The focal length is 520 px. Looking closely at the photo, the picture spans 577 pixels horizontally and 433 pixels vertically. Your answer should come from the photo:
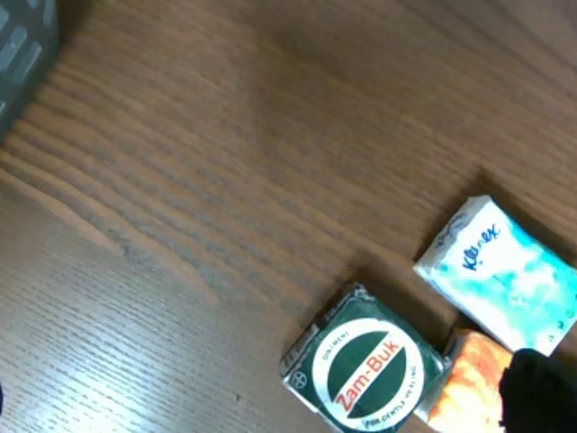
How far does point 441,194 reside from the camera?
0.30 meters

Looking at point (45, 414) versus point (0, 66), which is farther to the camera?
point (45, 414)

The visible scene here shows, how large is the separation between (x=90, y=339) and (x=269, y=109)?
0.531ft

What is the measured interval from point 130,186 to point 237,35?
103mm

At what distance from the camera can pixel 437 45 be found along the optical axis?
29.7 cm

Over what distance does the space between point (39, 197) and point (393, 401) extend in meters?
0.22

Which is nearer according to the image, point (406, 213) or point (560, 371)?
point (560, 371)

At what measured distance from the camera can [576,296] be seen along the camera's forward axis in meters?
0.27

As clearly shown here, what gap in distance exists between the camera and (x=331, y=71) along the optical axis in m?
0.29

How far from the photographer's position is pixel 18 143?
276mm

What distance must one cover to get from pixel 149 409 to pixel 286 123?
17.6 cm

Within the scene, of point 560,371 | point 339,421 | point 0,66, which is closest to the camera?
point 560,371

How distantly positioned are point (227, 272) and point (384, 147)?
11.2cm

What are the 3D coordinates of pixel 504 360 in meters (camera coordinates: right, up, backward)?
(0.108, -0.072, -0.273)

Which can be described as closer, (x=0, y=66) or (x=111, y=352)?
(x=0, y=66)

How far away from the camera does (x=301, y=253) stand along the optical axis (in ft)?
0.96

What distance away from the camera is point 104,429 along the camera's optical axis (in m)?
0.28

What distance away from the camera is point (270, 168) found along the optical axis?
289 mm

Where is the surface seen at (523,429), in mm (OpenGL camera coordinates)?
(39, -36, -91)

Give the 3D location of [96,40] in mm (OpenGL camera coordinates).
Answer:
(-108, 99, -279)

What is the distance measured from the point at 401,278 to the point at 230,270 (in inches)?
3.76

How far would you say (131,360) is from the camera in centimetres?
28.4

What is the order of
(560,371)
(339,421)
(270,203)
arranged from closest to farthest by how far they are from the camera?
(560,371), (339,421), (270,203)
